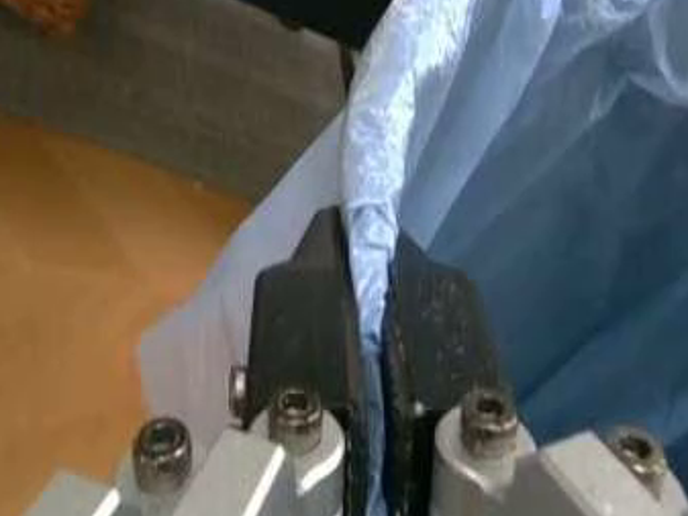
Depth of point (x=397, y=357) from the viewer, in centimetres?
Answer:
roughly 9.2 cm
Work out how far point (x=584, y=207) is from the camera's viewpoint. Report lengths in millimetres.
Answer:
roughly 202 mm
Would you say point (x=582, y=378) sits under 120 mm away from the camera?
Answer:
no
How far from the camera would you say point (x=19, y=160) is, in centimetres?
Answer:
roughly 96.0 cm
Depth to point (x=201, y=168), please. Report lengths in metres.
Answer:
roughly 1.111 m
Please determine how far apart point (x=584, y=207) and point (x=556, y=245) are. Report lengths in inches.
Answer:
roughly 0.5 in
